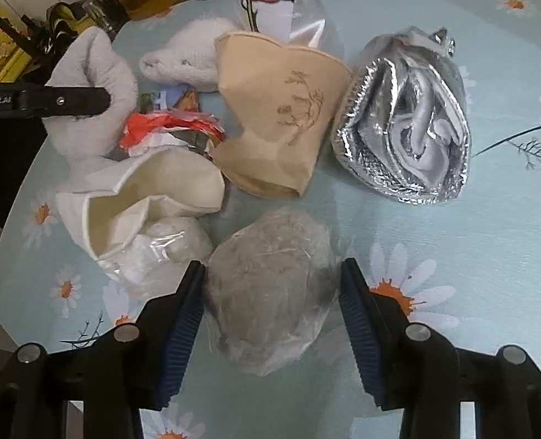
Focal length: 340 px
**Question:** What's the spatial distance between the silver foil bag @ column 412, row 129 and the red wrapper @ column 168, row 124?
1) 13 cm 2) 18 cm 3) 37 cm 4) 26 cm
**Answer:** 1) 13 cm

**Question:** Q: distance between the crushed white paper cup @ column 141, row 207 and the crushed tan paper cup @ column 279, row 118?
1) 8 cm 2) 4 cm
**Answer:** 1) 8 cm

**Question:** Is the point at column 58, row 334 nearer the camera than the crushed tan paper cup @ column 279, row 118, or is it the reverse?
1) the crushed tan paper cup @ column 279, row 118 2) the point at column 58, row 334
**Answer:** 1) the crushed tan paper cup @ column 279, row 118

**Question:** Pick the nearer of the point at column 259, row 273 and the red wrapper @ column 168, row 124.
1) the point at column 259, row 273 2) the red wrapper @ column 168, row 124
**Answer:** 1) the point at column 259, row 273

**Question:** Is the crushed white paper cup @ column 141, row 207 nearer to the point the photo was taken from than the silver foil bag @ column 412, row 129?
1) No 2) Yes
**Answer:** 1) No

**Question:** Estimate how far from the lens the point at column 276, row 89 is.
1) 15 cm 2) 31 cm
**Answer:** 1) 15 cm

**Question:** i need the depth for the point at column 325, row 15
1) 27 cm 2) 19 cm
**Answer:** 2) 19 cm

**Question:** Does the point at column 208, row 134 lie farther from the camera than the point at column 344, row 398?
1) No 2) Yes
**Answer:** 2) Yes

